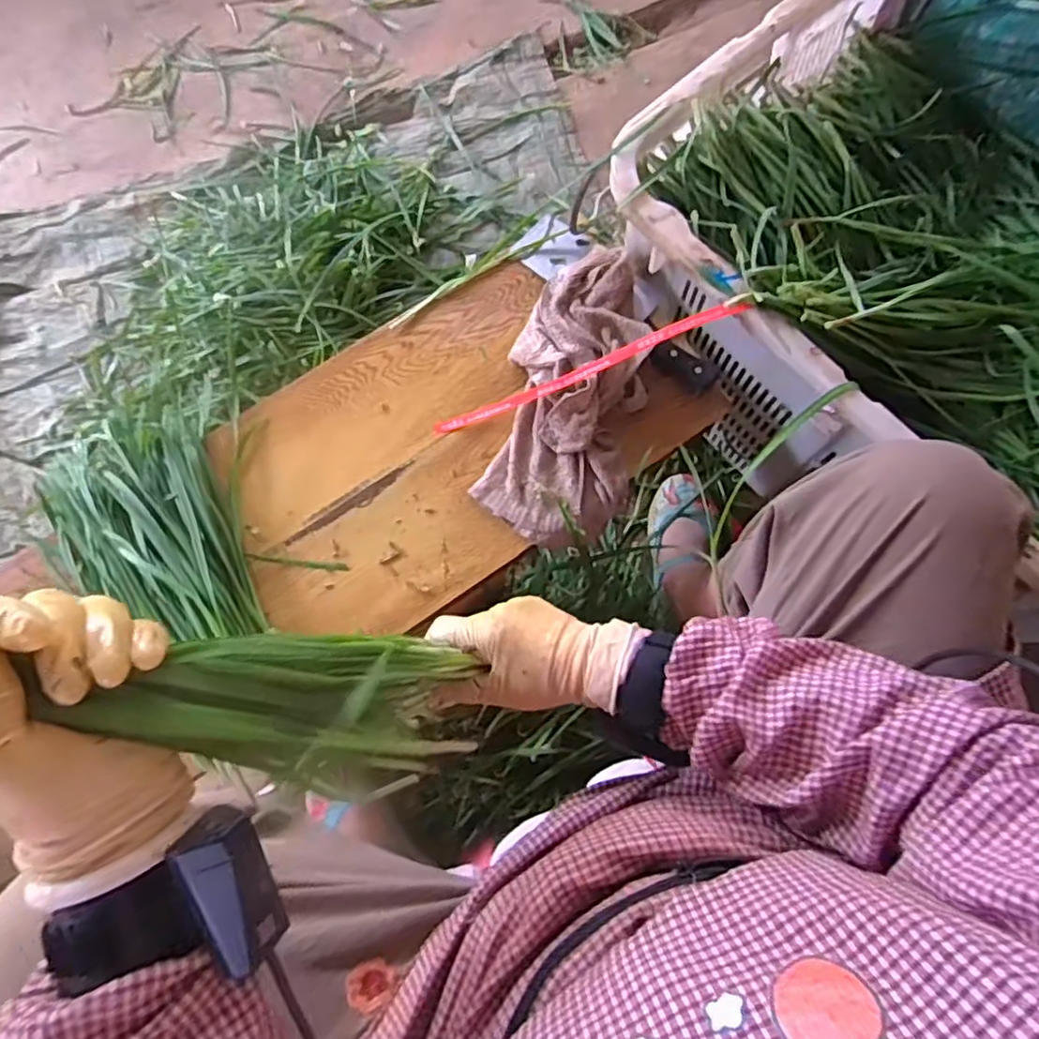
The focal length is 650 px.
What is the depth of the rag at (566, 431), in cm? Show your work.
Edge pixels: (617, 248), (533, 544)
Physical size ≈ 32.3 cm
Apparent size = √((617 - 533)² + (544 - 248)²) = 308 px
Distance = focal length × physical size / apparent size = 650 × 32.3 / 308 = 68.2 cm
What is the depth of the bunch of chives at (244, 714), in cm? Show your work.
Edge pixels: (11, 661), (469, 678)
Physical size ≈ 24.1 cm
Apparent size = √((469 - 11)² + (678 - 661)²) = 458 px
Distance = focal length × physical size / apparent size = 650 × 24.1 / 458 = 34.2 cm
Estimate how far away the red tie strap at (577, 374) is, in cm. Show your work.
Edge pixels: (437, 434), (749, 300)
Physical size ≈ 33.7 cm
Apparent size = √((749 - 437)² + (434 - 300)²) = 340 px
Distance = focal length × physical size / apparent size = 650 × 33.7 / 340 = 64.4 cm
